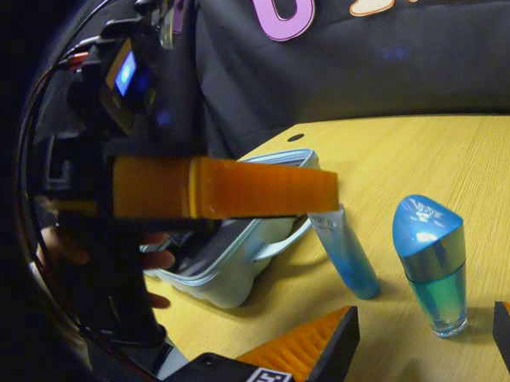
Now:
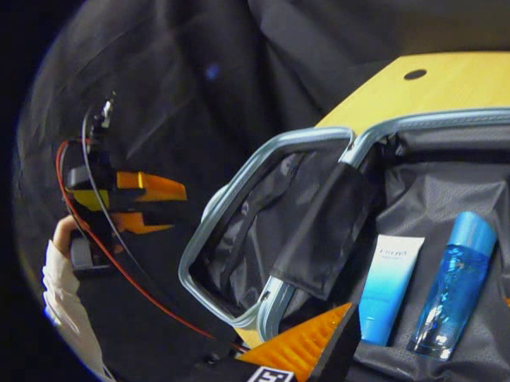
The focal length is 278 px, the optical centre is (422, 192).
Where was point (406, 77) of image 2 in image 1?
[289, 139]
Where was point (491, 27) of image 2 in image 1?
[348, 97]
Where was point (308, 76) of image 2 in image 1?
[231, 135]
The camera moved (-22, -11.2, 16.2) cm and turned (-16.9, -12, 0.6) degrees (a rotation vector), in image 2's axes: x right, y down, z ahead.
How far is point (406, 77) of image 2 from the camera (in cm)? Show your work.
In image 1: (289, 139)
Lens distortion: too large to triangulate
Depth ≈ 60.1 cm
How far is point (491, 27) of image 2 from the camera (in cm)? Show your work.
In image 1: (348, 97)
Lens distortion: too large to triangulate
Depth ≈ 48.3 cm
